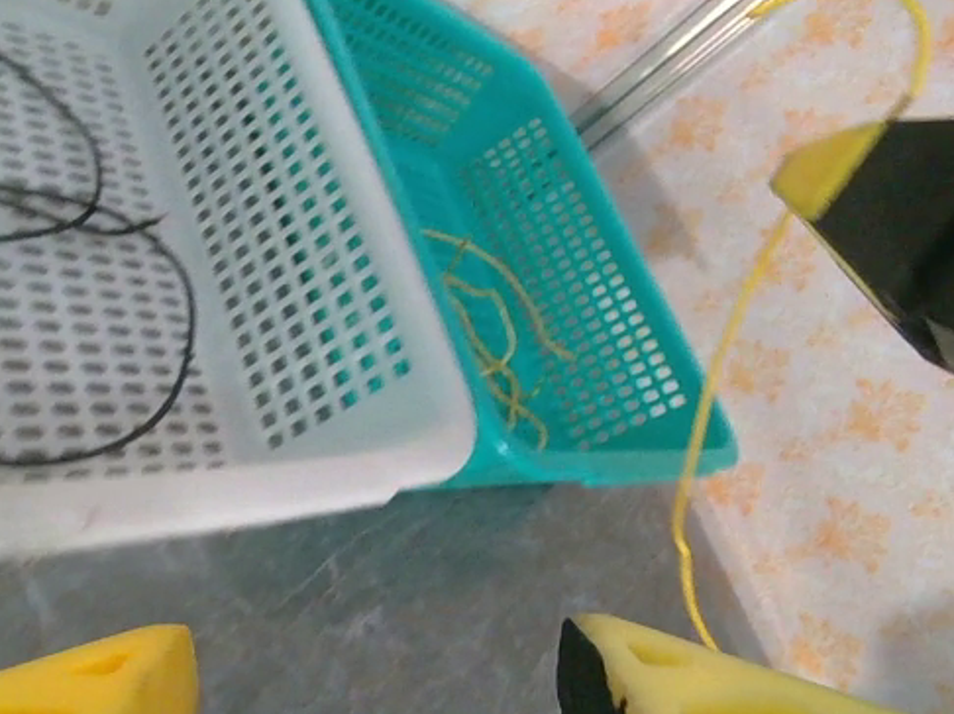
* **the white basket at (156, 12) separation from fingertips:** 42.0cm.
